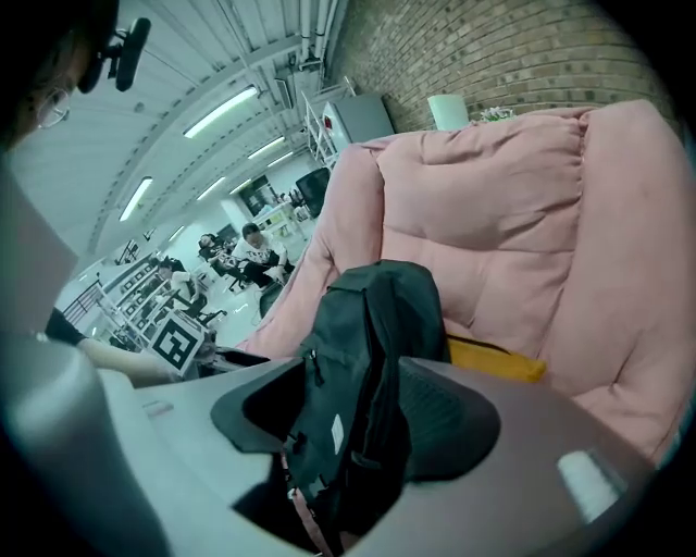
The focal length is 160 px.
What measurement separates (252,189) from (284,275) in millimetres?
3918

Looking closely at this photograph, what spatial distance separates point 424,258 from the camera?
300 millimetres

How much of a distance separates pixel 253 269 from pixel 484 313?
2.14 metres

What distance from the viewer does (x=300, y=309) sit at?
36.5 centimetres

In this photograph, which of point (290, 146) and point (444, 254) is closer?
point (444, 254)

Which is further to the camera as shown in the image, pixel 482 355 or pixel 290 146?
pixel 290 146

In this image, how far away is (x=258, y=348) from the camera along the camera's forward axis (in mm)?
327

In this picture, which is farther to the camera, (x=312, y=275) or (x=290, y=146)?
(x=290, y=146)

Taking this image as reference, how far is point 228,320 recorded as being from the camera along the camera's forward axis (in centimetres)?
191.3

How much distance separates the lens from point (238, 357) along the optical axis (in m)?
0.25

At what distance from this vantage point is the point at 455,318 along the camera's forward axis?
0.862 feet

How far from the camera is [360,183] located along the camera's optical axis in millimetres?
344

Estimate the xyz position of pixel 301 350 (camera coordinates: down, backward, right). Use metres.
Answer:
(0.135, -0.289, -0.088)

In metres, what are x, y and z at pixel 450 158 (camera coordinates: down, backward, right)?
(-0.182, -0.191, 0.153)

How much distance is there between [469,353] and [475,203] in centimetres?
20.5

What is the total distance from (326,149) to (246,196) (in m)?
2.99

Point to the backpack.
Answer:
[371, 326]

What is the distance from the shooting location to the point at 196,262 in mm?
3206
